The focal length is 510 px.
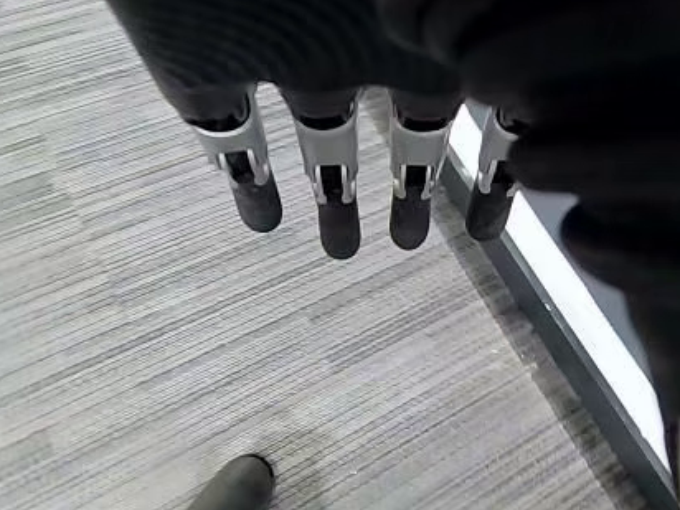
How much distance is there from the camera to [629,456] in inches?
18.97

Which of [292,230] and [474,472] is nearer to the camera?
[474,472]

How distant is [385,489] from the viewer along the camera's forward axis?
504 mm

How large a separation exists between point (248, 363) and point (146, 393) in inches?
4.05

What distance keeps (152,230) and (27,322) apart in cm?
15.2

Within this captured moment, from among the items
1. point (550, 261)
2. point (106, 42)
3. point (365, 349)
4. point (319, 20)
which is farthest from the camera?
point (106, 42)

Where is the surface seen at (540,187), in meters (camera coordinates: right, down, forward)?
(0.027, -0.009, 0.068)

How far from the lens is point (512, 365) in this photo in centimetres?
56.5

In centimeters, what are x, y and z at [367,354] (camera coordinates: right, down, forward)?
(3.0, 10.9, 55.8)

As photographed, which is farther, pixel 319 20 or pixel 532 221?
pixel 532 221

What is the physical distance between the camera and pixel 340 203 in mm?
167

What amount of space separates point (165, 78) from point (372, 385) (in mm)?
486

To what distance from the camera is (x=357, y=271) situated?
596 mm

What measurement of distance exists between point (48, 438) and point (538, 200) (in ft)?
1.72

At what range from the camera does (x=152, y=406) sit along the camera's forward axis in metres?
0.52

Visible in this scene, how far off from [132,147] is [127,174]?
1.38 inches

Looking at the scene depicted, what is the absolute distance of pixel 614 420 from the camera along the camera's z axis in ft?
1.52

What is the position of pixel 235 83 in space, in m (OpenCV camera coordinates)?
(-0.017, -0.029, 0.092)

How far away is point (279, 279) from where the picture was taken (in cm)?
58.2

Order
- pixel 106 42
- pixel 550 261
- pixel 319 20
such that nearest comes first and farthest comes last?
pixel 319 20
pixel 550 261
pixel 106 42

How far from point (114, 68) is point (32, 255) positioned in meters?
0.26

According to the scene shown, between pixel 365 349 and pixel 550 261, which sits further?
pixel 365 349

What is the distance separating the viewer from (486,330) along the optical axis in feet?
1.90
